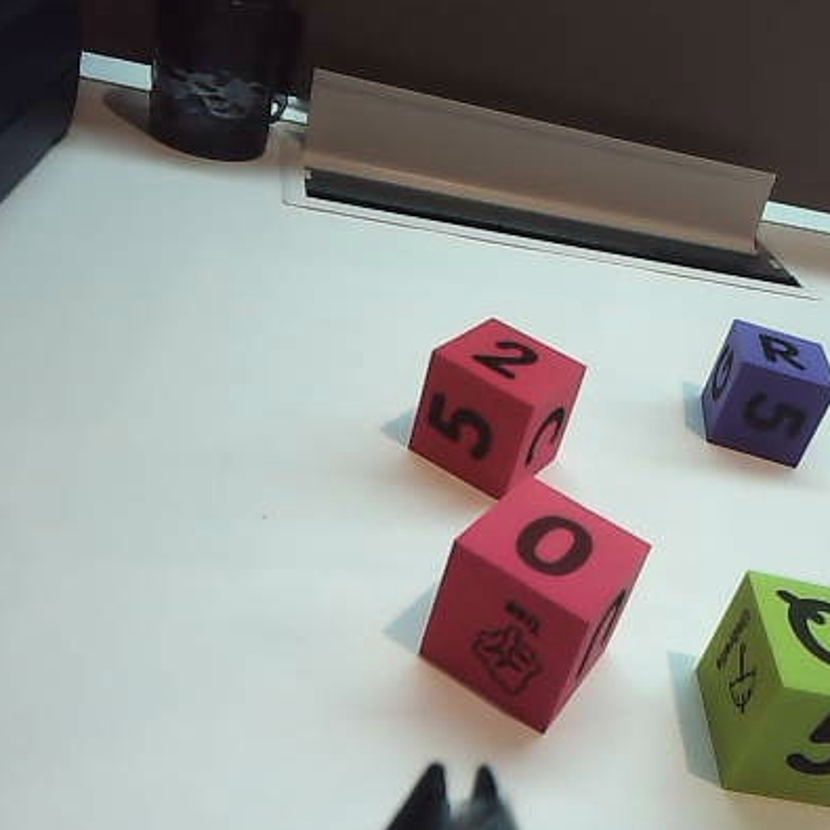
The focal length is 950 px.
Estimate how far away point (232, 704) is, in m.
0.284
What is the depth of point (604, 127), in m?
0.761
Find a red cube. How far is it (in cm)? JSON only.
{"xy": [501, 391], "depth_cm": 38.0}
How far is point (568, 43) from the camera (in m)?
0.714
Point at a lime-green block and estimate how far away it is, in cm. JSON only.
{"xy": [814, 700], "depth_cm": 28.7}
